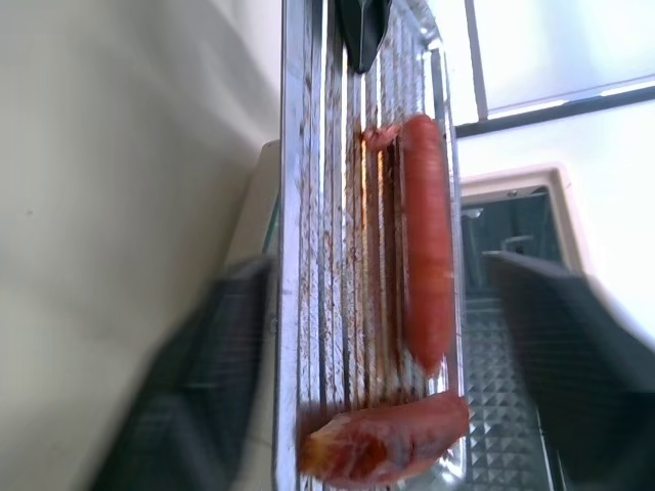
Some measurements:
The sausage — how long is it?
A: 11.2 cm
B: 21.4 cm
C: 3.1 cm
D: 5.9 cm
A
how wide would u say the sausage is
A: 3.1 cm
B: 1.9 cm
B
